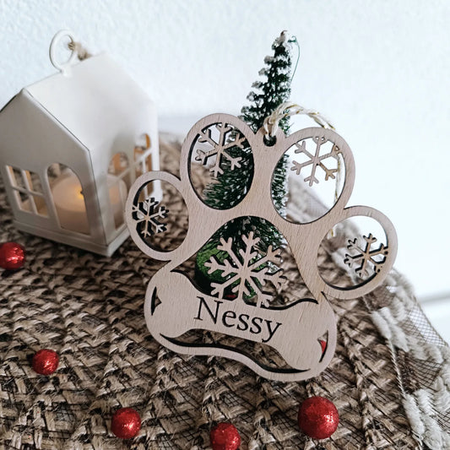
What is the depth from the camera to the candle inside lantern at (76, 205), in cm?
18.3
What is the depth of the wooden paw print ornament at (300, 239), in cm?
13.1
